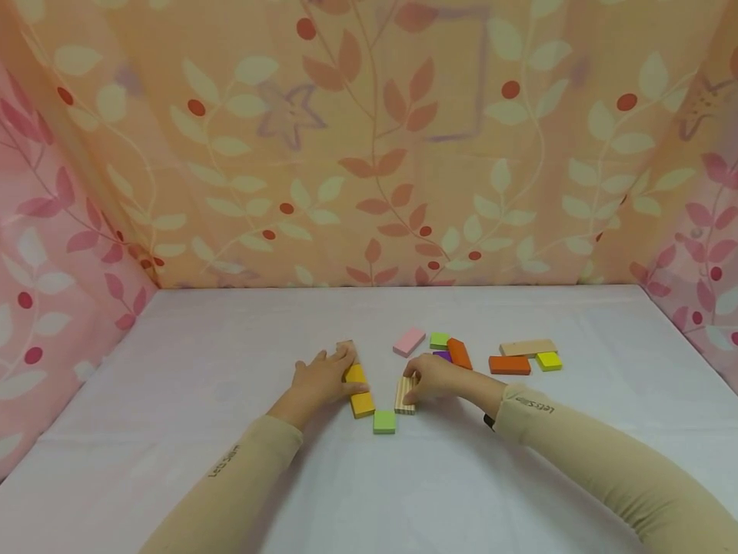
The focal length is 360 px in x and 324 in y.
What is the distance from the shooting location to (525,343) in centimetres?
60.3

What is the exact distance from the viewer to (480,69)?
0.480m

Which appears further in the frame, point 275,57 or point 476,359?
point 476,359

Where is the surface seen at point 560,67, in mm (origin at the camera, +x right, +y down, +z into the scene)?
(252, -305, 459)

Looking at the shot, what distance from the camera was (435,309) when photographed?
691mm

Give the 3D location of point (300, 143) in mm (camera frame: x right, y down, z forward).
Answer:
(-104, -227, 558)

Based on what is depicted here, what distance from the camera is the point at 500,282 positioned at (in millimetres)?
742

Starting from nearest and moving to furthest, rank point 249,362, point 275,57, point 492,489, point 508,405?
point 508,405 → point 492,489 → point 275,57 → point 249,362

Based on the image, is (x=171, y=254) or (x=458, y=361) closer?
(x=458, y=361)

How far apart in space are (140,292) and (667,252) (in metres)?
1.013

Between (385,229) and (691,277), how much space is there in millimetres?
538

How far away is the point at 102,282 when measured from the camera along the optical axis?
2.090 ft

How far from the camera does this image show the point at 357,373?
0.565 m

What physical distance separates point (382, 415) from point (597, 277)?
1.826 ft

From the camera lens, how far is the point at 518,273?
72.1cm

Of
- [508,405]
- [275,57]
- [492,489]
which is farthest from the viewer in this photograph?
[275,57]

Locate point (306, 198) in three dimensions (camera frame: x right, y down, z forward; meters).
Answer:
(-0.107, -0.149, 0.626)

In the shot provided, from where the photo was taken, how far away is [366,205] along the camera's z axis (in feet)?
2.085

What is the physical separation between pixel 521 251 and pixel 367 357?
36.7cm

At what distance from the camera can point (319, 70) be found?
0.494 m

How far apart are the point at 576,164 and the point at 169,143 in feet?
2.075

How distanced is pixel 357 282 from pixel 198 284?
1.089 feet
